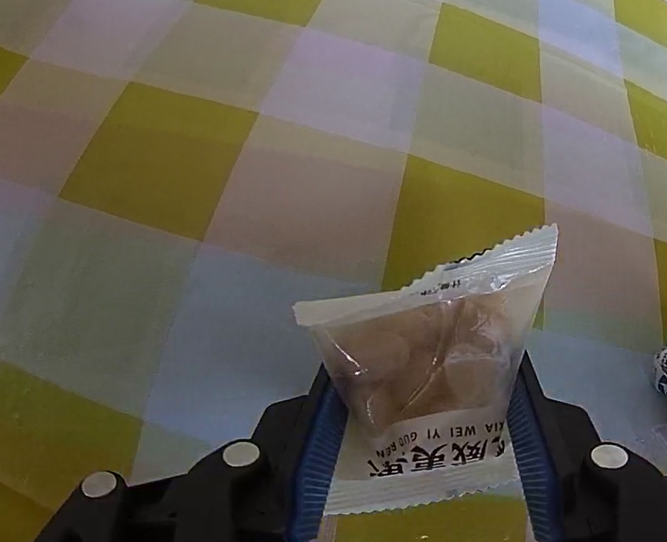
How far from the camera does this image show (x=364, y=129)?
0.18m

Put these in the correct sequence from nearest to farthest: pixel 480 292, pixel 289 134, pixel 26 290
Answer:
1. pixel 480 292
2. pixel 26 290
3. pixel 289 134

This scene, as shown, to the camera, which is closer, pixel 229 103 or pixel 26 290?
pixel 26 290

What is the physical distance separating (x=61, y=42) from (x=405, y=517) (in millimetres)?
222

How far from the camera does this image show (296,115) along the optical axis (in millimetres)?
175

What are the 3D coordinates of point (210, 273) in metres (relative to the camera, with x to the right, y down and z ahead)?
(-0.038, 0.001, 0.145)

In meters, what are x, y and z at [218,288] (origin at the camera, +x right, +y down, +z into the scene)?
(-0.035, 0.005, 0.144)

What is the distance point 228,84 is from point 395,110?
0.07 metres

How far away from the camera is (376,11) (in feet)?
0.68

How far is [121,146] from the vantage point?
15.9cm

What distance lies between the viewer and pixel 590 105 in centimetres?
20.8

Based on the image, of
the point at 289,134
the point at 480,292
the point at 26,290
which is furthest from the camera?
the point at 289,134

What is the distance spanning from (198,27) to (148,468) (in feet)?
0.56

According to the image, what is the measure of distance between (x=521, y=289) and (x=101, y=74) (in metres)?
0.17

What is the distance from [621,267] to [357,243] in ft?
0.35

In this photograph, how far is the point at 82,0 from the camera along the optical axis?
17.9 centimetres

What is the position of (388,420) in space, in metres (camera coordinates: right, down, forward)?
(0.012, 0.036, 0.111)

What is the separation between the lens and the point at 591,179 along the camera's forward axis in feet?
0.61

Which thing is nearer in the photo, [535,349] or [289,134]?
[535,349]

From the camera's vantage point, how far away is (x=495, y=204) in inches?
6.74

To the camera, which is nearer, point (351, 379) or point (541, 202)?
point (351, 379)

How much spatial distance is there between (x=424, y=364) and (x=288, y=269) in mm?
59

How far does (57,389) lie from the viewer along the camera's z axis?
123 mm
